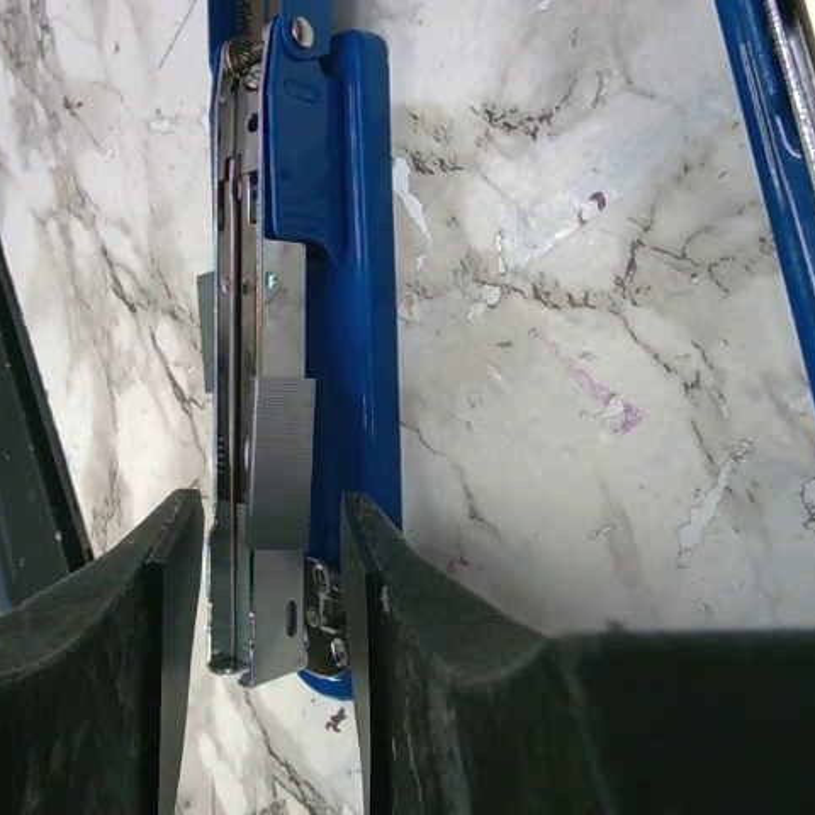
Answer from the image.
sideways offset the blue stapler near [299, 289] vs gripper
I need it in millimetres. Number only. Count right as positive. Answer: +5
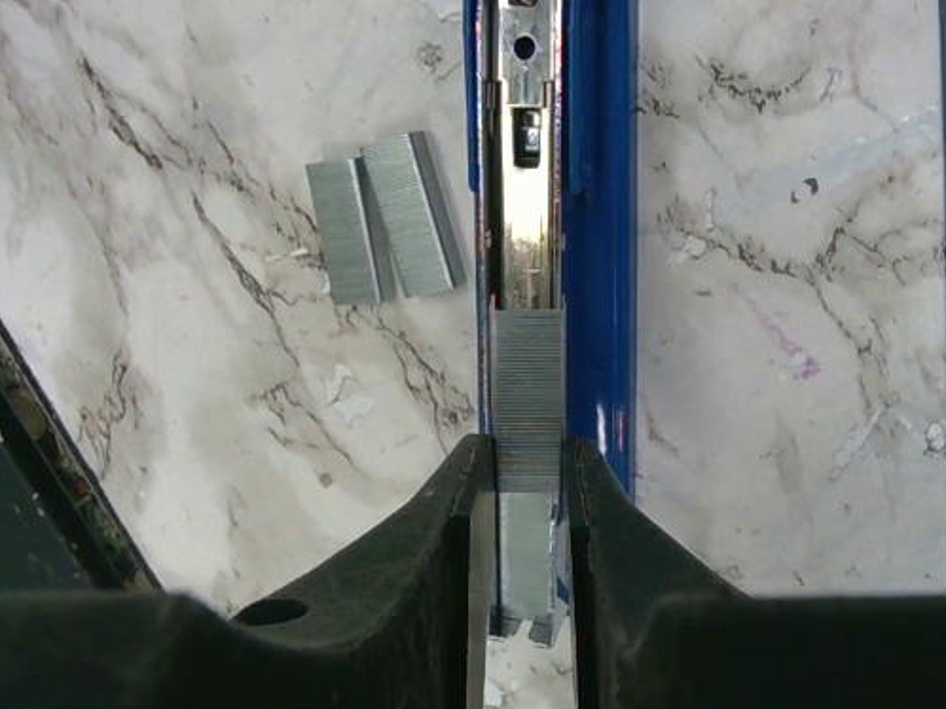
sideways offset the short ribbed silver-grey strip near [400, 167] vs gripper
I need it in millimetres. Number only. Positive means right. Answer: -30
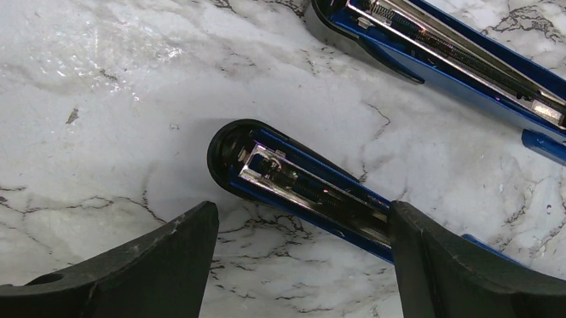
sideways offset the blue stapler near [362, 11] vs gripper
I need it in millimetres. Number only. Use signs: + is right. Answer: +22
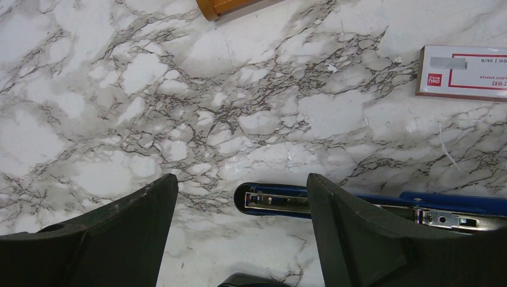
sideways offset the pink-and-white box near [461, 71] vs gripper
I need it in millimetres. Number only. Use signs: + is right. Answer: +169
